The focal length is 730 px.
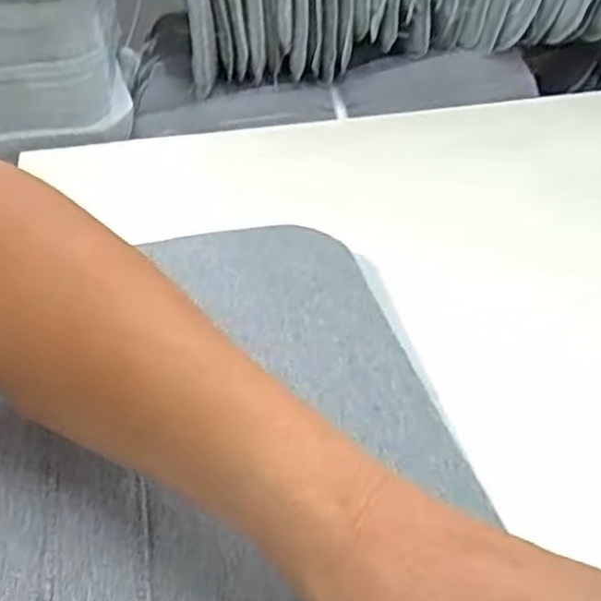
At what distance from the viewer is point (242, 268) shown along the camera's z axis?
405 mm

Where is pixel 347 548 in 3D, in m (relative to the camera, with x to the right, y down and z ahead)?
(0.010, 0.060, 0.186)

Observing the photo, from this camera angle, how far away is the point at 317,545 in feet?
0.624

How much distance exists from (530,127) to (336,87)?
184mm

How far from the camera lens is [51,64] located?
1.826ft

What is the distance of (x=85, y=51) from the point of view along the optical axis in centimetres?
57.2

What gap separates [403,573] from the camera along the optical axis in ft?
0.590

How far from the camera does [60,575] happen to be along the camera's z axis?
24.1 cm

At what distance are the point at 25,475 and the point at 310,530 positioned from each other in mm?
138

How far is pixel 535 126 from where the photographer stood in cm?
60.0

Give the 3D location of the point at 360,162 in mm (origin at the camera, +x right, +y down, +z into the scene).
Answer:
(46, -113, 597)

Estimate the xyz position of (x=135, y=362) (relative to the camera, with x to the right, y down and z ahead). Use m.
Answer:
(-0.051, 0.019, 0.221)

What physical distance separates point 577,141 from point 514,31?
0.176m

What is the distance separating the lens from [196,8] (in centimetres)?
60.5

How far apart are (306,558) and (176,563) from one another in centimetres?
8.0

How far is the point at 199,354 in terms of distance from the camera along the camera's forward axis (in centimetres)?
22.4
